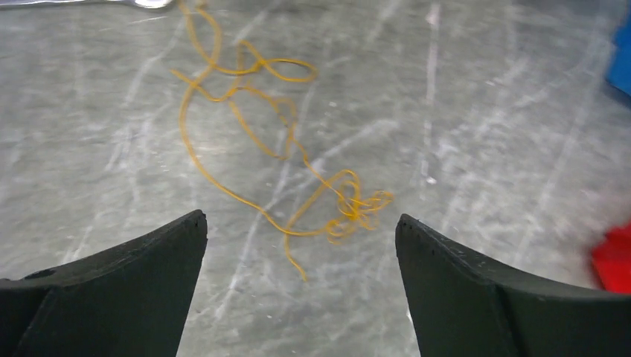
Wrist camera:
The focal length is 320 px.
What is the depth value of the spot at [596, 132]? 370 millimetres
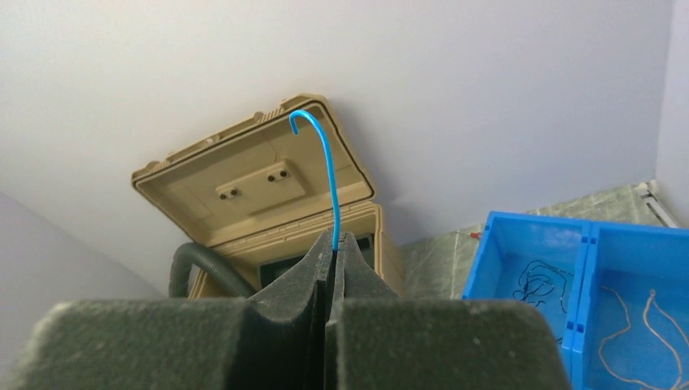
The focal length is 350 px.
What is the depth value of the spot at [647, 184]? 649 millimetres
